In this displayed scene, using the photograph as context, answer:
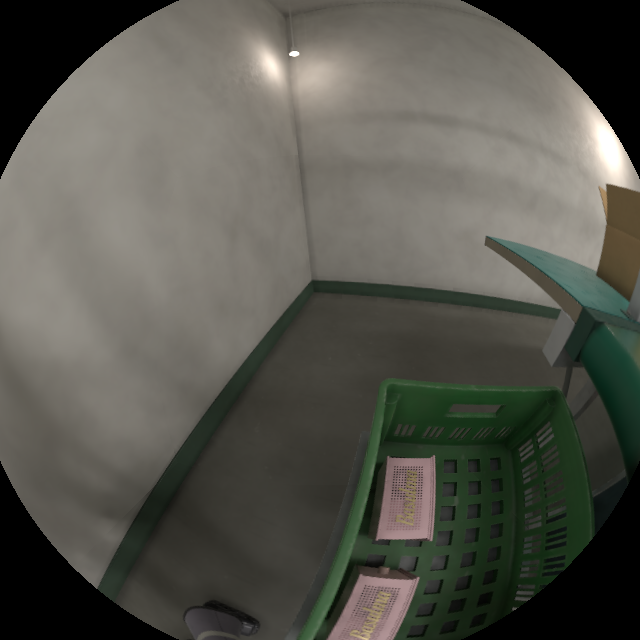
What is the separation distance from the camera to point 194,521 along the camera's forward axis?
42.6 cm

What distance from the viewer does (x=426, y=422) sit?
25.4 cm

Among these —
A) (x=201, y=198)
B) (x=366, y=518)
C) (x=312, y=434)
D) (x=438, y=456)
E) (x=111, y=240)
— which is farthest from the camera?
(x=312, y=434)

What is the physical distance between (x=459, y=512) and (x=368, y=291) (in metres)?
1.67

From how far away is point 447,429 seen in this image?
25.2 centimetres

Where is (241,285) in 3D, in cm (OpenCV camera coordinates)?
(-37.8, -16.6, 95.8)

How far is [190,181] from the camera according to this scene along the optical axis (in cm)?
54.9

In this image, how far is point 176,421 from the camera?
23.84 inches

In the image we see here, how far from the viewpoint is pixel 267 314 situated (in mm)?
1217

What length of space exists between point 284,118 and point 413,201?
43.38 inches

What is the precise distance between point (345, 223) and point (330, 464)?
5.042 feet

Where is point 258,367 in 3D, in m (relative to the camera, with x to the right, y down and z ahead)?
(-0.350, 0.271, 1.146)

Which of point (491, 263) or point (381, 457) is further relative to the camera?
point (491, 263)

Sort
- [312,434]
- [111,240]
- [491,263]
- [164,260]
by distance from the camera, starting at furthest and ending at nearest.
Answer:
[491,263]
[312,434]
[164,260]
[111,240]

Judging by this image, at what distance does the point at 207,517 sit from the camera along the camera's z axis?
1.490ft

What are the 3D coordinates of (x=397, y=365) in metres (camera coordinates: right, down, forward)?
(0.420, 0.247, 1.072)

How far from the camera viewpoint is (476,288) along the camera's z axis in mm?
1399

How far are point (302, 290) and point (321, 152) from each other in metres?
1.12

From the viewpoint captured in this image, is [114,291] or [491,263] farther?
[491,263]

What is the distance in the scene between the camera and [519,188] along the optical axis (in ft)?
2.72

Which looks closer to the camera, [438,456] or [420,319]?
[438,456]

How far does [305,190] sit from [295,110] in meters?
0.72

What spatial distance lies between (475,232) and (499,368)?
98.5 cm
